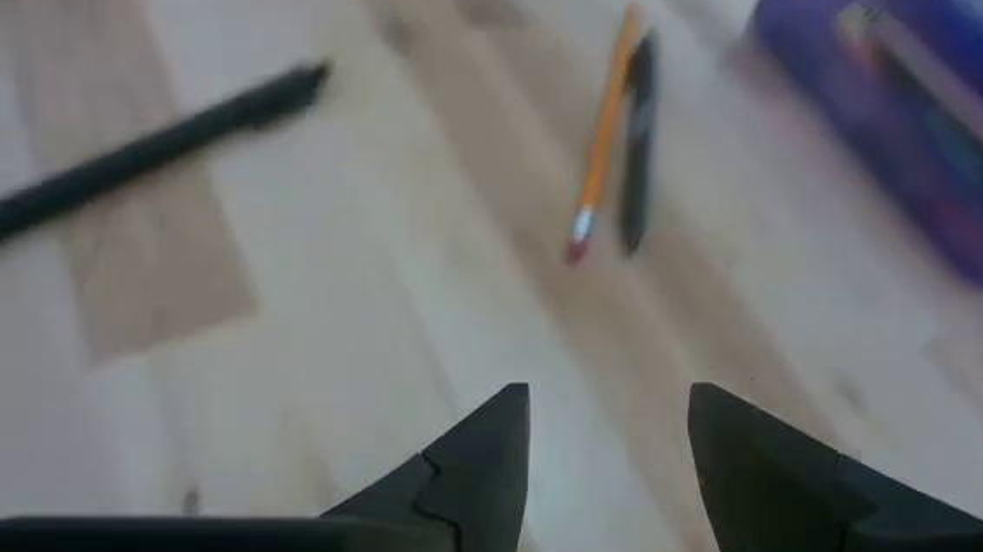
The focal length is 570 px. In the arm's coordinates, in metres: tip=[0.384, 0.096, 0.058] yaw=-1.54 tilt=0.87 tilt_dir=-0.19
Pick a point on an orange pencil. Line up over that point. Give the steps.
Orange pencil: pixel (631, 23)
Going straight down, the gripper lands at: (527, 480)
Gap right in the picture ~ 0.051 m
Gap up in the picture ~ 0.248 m
Picture right, in the arm's axes = (cos(yaw), sin(yaw)) = (cos(-1.54), sin(-1.54)) = (0.031, -1.000)
Picture up, in the arm's axes = (-sin(yaw), cos(yaw)) = (1.000, 0.031)
Move = gap right * picture right + gap up * picture up = 0.051 * (0.031, -1.000) + 0.248 * (1.000, 0.031) = (0.250, -0.043) m
Goal = tip + move = (0.384, 0.096) + (0.250, -0.043) = (0.634, 0.053) m
Distance to move = sqrt(0.250**2 + (-0.043)**2) = 0.254 m
Already lined up (within 0.02 m)? 0.254 >= 0.02, so no
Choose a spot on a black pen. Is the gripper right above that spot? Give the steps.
Black pen: pixel (643, 63)
Going straight down, the gripper lands at: (527, 480)
Gap right in the picture ~ 0.054 m
Gap up in the picture ~ 0.210 m
Picture right, in the arm's axes = (cos(yaw), sin(yaw)) = (cos(-1.54), sin(-1.54)) = (0.031, -1.000)
Picture up, in the arm's axes = (-sin(yaw), cos(yaw)) = (1.000, 0.031)
Move = gap right * picture right + gap up * picture up = 0.054 * (0.031, -1.000) + 0.210 * (1.000, 0.031) = (0.212, -0.047) m
Goal = tip + move = (0.384, 0.096) + (0.212, -0.047) = (0.596, 0.049) m
Distance to move = sqrt(0.212**2 + (-0.047)**2) = 0.217 m
Lined up (within 0.02 m)? 0.217 >= 0.02, so no
